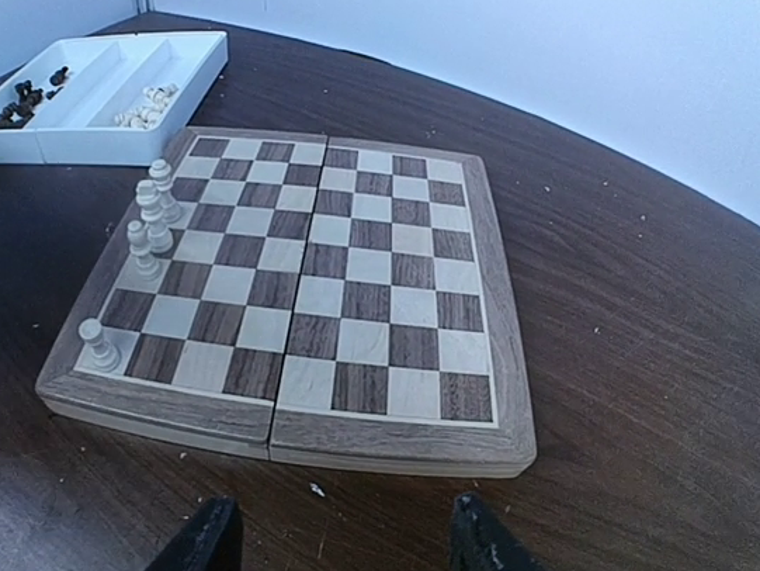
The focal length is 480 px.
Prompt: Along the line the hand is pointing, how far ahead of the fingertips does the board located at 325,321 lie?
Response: 182 millimeters

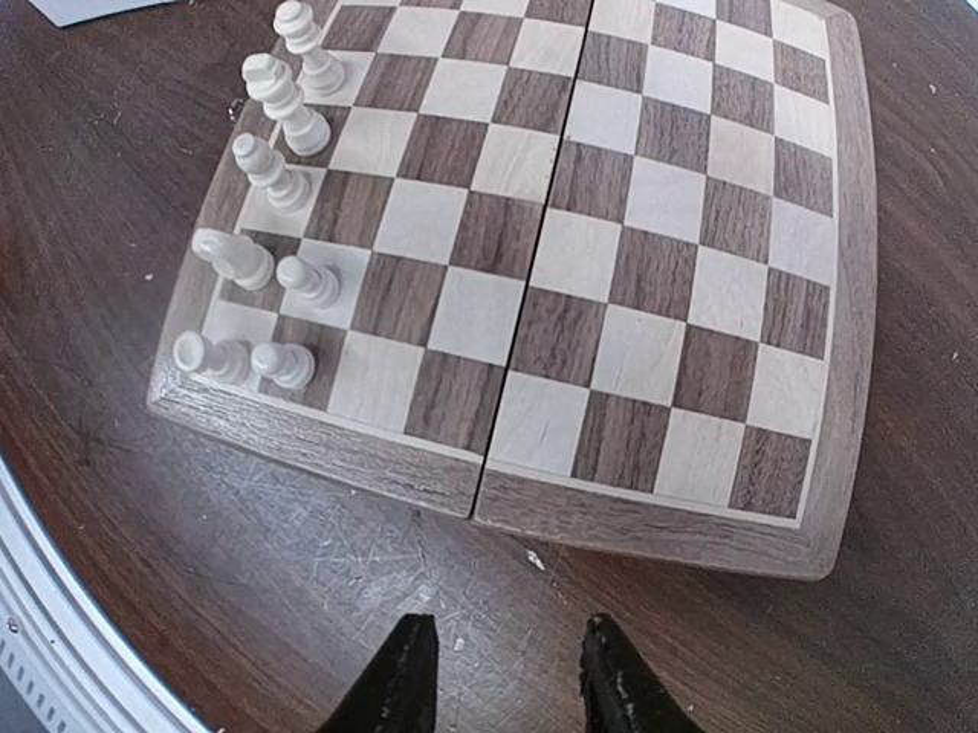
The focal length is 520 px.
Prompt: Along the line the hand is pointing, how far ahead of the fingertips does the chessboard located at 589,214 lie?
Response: 126 millimeters

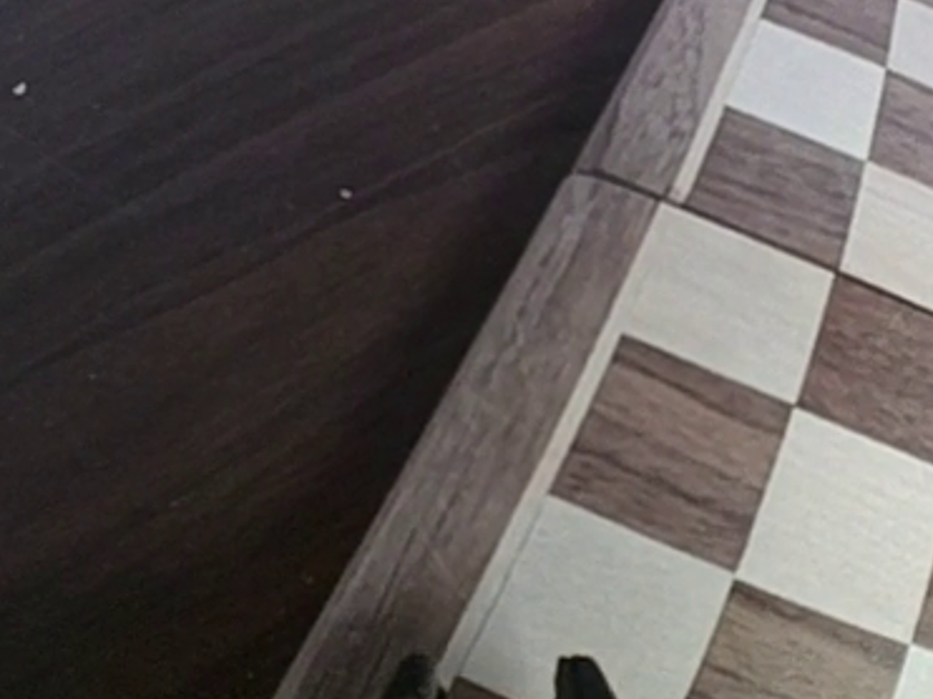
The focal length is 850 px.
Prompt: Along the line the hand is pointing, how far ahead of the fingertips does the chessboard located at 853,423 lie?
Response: 43 millimeters

